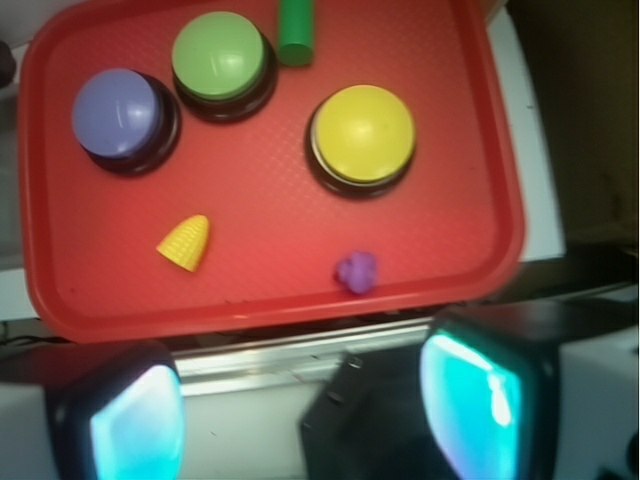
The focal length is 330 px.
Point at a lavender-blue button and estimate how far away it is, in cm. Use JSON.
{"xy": [116, 107], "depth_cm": 23.9}
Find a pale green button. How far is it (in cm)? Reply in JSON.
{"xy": [218, 49], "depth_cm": 23.5}
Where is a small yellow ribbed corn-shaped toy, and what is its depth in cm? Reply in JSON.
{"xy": [183, 245], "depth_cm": 24.0}
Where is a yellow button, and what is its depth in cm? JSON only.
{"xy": [363, 127], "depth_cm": 22.9}
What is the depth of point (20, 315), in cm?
26.1
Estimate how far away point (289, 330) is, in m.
0.255
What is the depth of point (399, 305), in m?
0.246
